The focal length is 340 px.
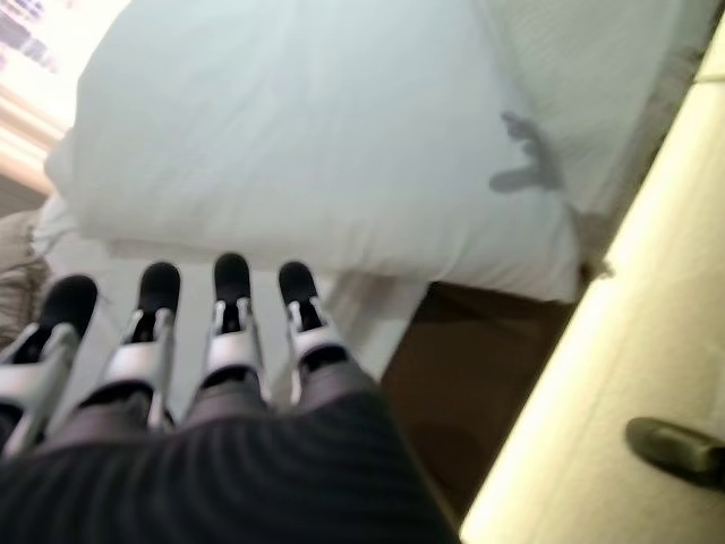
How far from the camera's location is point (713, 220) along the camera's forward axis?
0.33 meters

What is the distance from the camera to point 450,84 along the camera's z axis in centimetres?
32.5

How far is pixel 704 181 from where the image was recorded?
13.40 inches

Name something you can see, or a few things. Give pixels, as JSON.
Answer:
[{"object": "duvet", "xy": [317, 136]}]

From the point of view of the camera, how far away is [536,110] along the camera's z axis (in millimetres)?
394

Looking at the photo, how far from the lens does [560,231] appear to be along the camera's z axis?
1.061 ft
